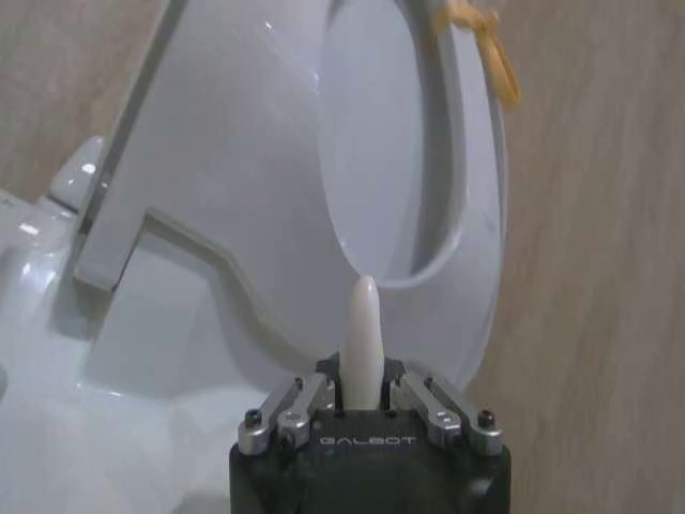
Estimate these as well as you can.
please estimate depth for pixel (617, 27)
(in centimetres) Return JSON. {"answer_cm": 67.1}
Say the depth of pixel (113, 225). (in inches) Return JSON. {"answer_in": 8.4}
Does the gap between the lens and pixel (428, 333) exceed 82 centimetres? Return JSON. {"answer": false}
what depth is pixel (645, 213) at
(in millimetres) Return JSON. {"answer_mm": 532}
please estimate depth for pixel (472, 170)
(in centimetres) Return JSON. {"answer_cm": 39.6}
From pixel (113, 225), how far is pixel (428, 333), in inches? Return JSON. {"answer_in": 11.2}
